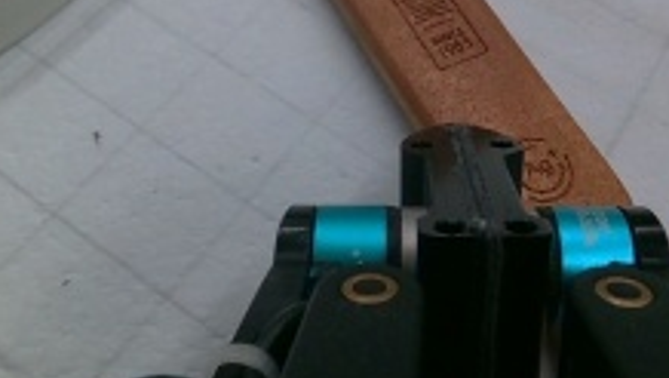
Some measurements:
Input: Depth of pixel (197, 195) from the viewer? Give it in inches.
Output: Approximately 4.5in
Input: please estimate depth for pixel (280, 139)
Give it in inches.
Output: Approximately 4.7in
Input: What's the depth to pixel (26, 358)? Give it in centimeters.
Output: Approximately 10.2cm
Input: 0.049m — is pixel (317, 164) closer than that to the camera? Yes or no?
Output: No
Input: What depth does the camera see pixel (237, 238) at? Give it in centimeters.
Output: Approximately 11.1cm
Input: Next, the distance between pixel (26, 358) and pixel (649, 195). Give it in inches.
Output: Approximately 4.1in
